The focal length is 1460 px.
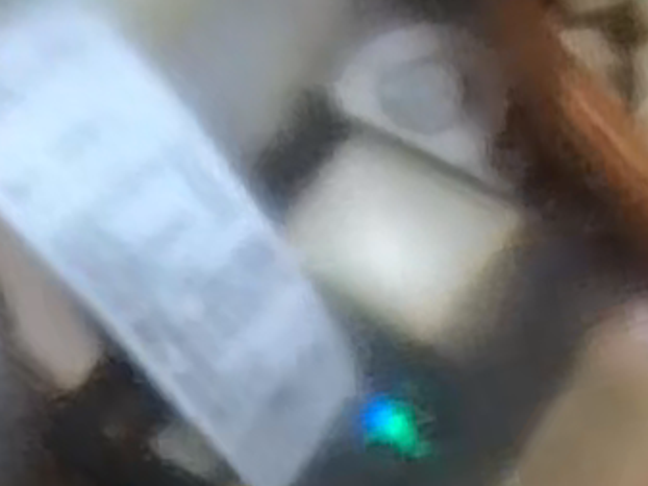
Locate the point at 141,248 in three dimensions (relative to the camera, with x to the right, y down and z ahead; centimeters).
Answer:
(-5.0, 0.2, 40.6)

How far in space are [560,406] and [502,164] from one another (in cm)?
12.9

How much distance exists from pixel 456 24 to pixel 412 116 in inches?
1.89

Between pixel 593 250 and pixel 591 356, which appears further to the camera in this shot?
pixel 593 250

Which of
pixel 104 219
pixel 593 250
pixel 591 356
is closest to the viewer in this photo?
pixel 104 219

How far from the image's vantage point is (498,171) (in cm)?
63.3

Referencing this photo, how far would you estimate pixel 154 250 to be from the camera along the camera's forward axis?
0.409m

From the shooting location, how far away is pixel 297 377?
454 mm

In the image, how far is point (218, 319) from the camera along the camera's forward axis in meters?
0.428

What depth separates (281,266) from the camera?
0.438 m

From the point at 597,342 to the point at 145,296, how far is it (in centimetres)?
21.7

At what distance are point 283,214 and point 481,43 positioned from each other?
0.170 metres

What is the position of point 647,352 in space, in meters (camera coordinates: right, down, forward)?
(0.123, 0.042, 0.545)

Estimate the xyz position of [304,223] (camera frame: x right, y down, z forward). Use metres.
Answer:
(-0.007, -0.007, 0.517)

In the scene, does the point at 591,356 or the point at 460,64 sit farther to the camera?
the point at 460,64

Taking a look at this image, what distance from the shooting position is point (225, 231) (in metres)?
0.422

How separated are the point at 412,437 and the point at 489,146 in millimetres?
189

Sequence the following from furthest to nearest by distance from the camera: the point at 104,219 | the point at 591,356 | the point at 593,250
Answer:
1. the point at 593,250
2. the point at 591,356
3. the point at 104,219

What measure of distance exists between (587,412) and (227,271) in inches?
7.10

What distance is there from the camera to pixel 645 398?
534 mm

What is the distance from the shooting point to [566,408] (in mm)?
546

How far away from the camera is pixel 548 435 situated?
0.544 m
